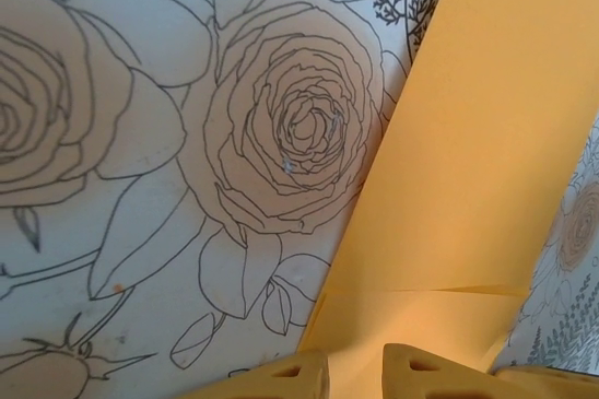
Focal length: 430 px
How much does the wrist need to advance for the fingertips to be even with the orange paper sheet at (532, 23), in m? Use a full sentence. Along where the gripper points, the separation between its tips and the orange paper sheet at (532, 23) is 0.048 m.
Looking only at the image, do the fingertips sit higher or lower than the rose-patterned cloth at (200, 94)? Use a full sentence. In the image, the fingertips appear lower than the rose-patterned cloth at (200, 94).
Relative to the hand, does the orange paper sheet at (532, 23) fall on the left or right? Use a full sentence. To reach the orange paper sheet at (532, 23), the hand has to go right.
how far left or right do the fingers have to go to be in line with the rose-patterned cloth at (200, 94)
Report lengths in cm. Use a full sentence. Laterally, the rose-patterned cloth at (200, 94) lies away from the gripper tips by 2.2 cm to the left.
